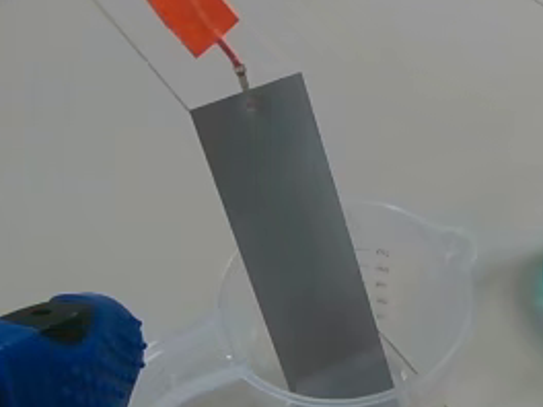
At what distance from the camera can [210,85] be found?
0.53 m

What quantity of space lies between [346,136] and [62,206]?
0.536ft

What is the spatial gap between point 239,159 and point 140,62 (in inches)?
10.83

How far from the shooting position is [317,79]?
524 mm

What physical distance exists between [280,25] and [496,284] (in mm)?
255

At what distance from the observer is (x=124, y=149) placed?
48.8 cm

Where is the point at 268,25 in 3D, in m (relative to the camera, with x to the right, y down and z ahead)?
(0.000, -0.118, 0.568)

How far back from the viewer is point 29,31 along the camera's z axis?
575mm

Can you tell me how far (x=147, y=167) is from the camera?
476mm

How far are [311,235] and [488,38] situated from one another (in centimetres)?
30.8

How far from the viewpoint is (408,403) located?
289mm

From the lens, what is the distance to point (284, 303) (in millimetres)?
298

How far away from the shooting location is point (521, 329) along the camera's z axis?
0.38 m

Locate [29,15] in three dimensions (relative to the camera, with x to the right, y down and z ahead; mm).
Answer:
(-159, -124, 589)

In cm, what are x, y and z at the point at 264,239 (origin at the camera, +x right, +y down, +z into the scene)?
(-0.2, 1.3, 29.4)

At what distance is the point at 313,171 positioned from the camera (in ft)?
0.96

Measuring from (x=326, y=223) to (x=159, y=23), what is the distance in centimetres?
32.0
